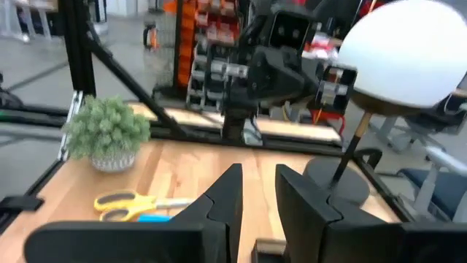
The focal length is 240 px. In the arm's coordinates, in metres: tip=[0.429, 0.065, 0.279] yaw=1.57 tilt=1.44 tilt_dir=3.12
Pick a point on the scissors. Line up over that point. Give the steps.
Scissors: pixel (120, 204)
Spot straight below the gripper: below the image
Gap right in the image ≈ -0.174 m
Gap up in the image ≈ 0.214 m
Image right, in the arm's axes = (cos(yaw), sin(yaw)) = (cos(1.57), sin(1.57)) = (0.001, 1.000)
Image up, in the arm's axes = (-sin(yaw), cos(yaw)) = (-1.000, 0.001)
Move = gap right × image right + gap up × image up = -0.174 × (0.001, 1.000) + 0.214 × (-1.000, 0.001) = (-0.214, -0.174) m
Target = tip + move = (0.429, 0.065) + (-0.214, -0.174) = (0.215, -0.109) m
Distance to move = √((-0.214)² + (-0.174)²) = 0.276 m
Already lined up (within 0.02 m)? 0.276 ≥ 0.02, so no
